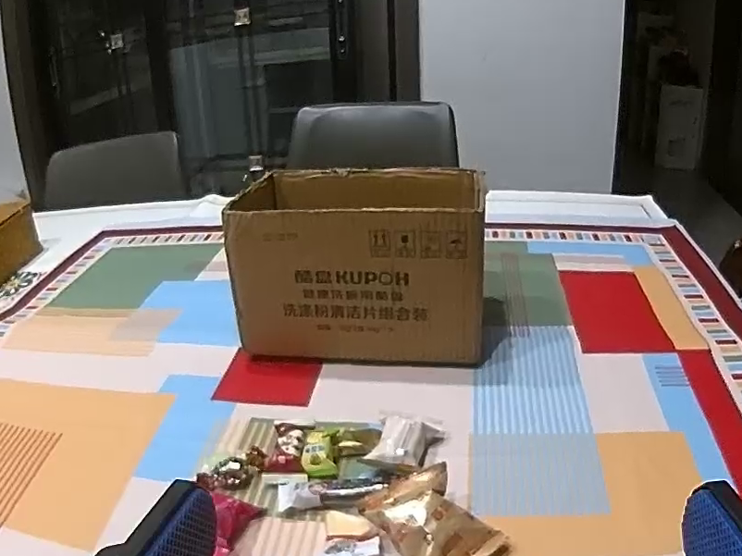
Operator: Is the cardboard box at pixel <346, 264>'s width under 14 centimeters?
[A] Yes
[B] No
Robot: B
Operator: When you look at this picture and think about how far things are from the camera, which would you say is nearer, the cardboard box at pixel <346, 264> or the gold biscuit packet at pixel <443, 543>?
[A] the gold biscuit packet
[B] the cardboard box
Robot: A
